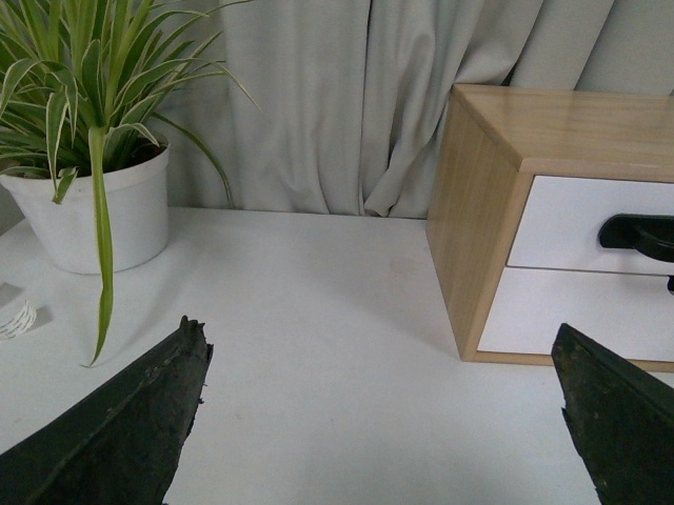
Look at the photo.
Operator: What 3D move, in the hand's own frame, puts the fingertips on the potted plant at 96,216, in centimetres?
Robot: 22.5 centimetres to the left, 8.7 centimetres down, 26.3 centimetres forward.
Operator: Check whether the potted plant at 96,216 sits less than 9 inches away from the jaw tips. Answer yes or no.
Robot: No.
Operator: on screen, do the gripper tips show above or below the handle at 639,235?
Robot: Below.
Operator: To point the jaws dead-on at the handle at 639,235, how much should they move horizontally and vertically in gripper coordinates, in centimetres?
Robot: 21.9 centimetres to the right, 7.5 centimetres down.
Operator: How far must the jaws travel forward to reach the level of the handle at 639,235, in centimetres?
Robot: 20.3 centimetres.
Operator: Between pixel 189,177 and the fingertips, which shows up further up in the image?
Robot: Pixel 189,177.
